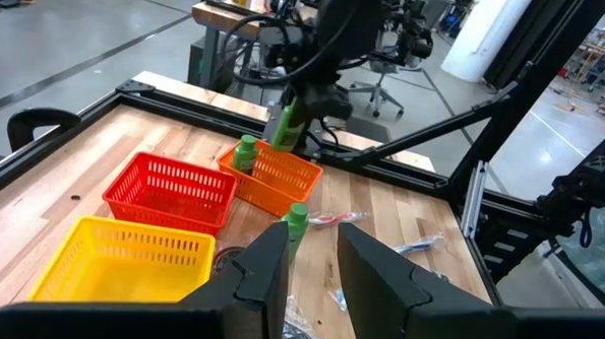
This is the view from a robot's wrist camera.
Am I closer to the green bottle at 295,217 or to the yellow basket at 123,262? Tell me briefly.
Go with the green bottle.
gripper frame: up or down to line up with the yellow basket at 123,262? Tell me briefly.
You'd move down.
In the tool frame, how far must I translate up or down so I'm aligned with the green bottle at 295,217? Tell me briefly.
Move 12.4 cm down.
